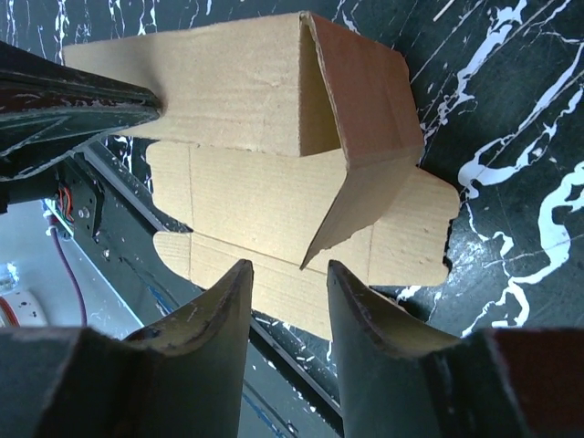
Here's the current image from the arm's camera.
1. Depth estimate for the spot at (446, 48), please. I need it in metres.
0.176 m
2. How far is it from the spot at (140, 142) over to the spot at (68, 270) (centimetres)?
26.8 cm
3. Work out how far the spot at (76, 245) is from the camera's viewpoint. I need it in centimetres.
47.9 cm
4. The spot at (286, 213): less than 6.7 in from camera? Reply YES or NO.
NO
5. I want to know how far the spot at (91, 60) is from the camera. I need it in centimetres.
19.1 cm
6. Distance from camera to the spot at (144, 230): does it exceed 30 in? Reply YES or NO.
NO
